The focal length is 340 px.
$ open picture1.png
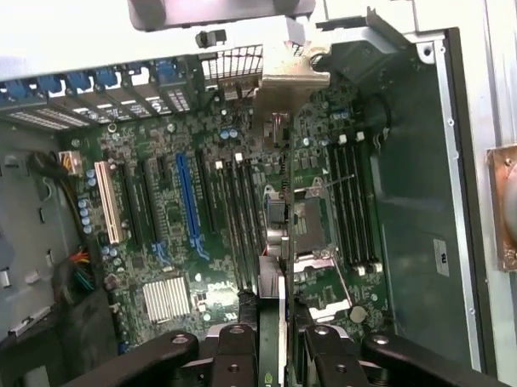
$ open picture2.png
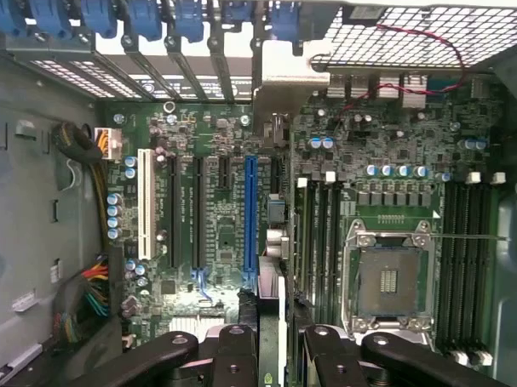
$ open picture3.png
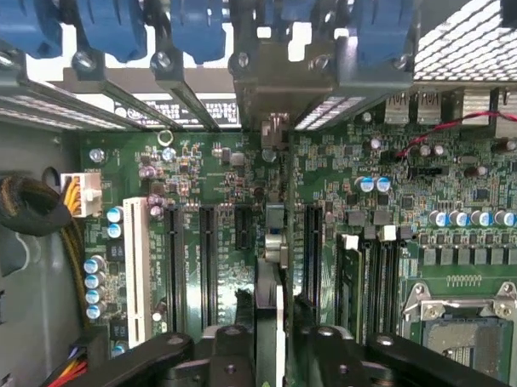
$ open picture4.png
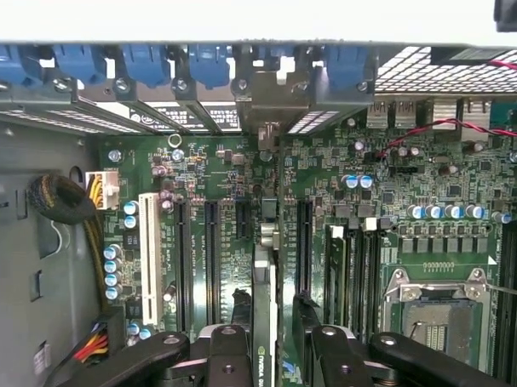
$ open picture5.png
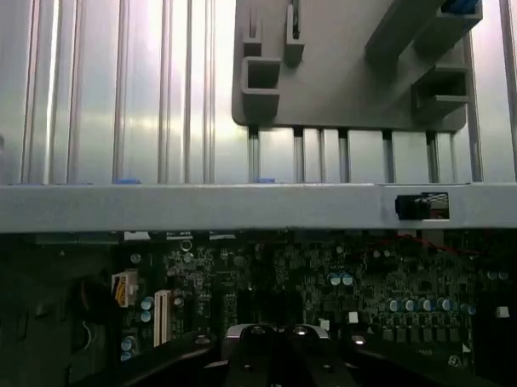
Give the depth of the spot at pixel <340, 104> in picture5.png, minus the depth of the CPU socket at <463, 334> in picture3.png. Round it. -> 9 cm
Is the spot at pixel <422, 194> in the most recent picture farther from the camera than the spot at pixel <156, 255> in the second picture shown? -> nope
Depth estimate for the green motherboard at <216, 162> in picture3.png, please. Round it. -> 20 cm
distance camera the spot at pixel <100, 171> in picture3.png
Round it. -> 19 cm
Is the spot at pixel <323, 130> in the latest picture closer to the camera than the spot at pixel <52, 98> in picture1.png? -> nope
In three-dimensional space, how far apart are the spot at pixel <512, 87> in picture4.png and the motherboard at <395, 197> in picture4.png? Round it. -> 9 cm
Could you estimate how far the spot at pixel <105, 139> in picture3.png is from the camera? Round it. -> 19 cm
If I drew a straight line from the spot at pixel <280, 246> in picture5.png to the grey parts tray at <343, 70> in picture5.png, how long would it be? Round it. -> 17 cm
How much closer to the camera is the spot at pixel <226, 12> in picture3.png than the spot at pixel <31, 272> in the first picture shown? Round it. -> 18 cm
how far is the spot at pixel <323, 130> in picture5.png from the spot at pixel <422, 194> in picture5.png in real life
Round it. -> 19 cm
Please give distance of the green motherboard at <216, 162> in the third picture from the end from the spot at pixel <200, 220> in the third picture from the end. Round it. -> 4 cm
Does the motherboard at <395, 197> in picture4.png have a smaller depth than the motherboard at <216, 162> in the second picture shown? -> yep
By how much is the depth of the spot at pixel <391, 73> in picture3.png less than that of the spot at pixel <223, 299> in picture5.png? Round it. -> 17 cm
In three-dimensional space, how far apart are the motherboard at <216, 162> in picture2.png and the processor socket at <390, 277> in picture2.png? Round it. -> 17 cm
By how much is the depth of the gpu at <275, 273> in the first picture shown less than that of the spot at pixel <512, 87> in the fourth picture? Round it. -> 3 cm
